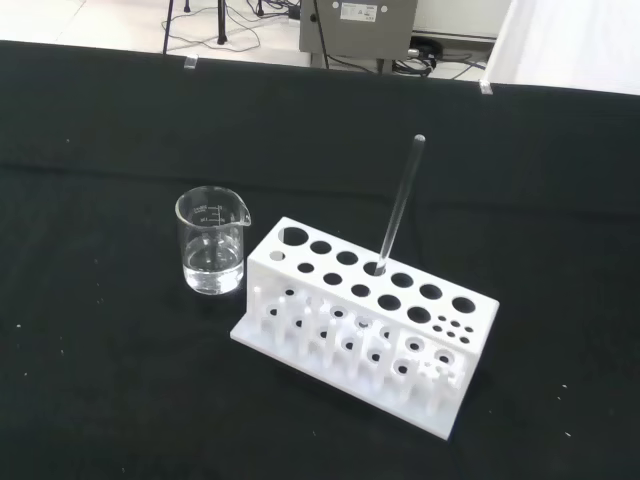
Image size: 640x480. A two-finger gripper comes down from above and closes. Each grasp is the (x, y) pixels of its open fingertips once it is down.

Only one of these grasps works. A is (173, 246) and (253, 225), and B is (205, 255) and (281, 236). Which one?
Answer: A

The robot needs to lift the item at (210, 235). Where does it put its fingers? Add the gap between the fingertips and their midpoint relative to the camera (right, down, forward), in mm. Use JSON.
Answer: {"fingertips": [[168, 229], [257, 226]], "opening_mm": 90, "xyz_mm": [-113, -14, 630]}

